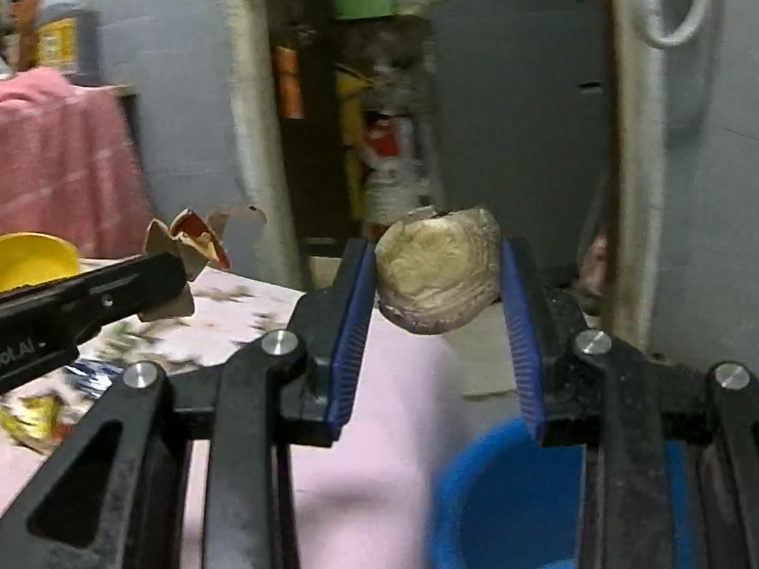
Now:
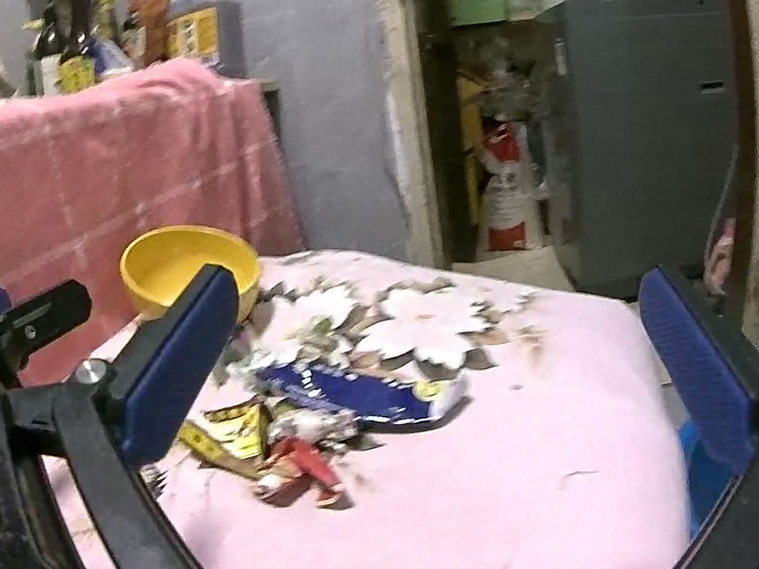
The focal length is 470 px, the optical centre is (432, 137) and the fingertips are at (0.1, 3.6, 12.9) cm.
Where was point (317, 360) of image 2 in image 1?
[114, 359]
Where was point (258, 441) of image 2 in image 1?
[49, 425]
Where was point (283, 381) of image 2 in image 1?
[79, 376]
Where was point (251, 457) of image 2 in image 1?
[42, 438]
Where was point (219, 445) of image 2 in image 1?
[23, 427]
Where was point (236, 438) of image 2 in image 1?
[37, 422]
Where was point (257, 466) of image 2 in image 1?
[45, 445]
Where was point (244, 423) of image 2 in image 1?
[44, 410]
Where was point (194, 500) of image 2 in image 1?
[6, 470]
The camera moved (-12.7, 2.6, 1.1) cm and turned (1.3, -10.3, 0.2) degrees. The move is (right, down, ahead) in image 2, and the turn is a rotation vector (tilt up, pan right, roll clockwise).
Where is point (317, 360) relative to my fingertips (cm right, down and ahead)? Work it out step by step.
Same point in image 1: (114, 359)
Lens distortion: too large to triangulate
Depth: about 33.1 cm
Right of the camera: about -9.1 cm
Down from the camera: about 17.5 cm
From the fingertips = (right, down, depth) - fingertips = (-9.1, 17.5, 33.1) - (0.1, 3.6, 12.9) = (-9.2, 13.9, 20.2) cm
Would the fingertips close on that exact spot? no
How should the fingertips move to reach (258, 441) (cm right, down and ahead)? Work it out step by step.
Same point in image 1: (49, 425)
Lens distortion: too large to triangulate
Depth: about 22.3 cm
Right of the camera: about -10.4 cm
Down from the camera: about 18.2 cm
From the fingertips = (right, down, depth) - fingertips = (-10.4, 18.2, 22.3) - (0.1, 3.6, 12.9) = (-10.5, 14.6, 9.4) cm
Would the fingertips close on that exact spot? no
